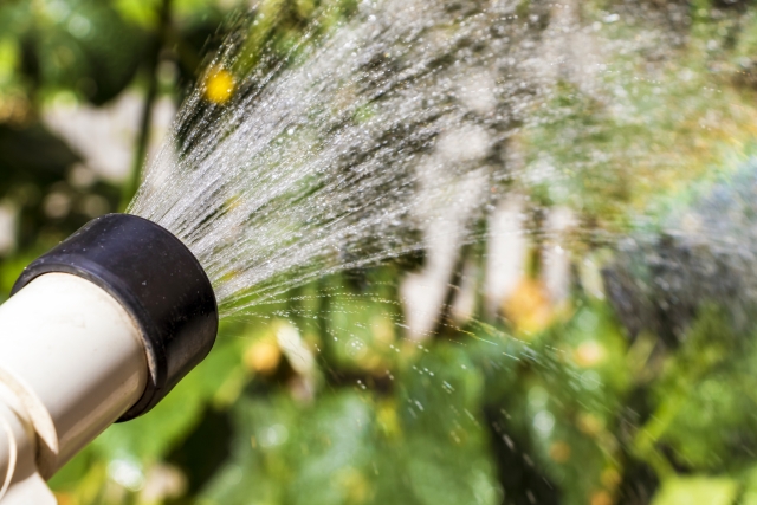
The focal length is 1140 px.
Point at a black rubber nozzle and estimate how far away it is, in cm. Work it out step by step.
Position in the image: (142, 292)
Edge pixels: (88, 224), (199, 361)
Size in pixels = sqrt((199 - 88)^2 + (361 - 224)^2) = 176 px
Physical size: about 4.8 cm
Depth = focal length * physical size / size in pixels = 1140 * 4.8 / 176 = 31.1 cm
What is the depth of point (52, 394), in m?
0.294
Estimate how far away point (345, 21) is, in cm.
44.1
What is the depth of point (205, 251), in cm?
36.0
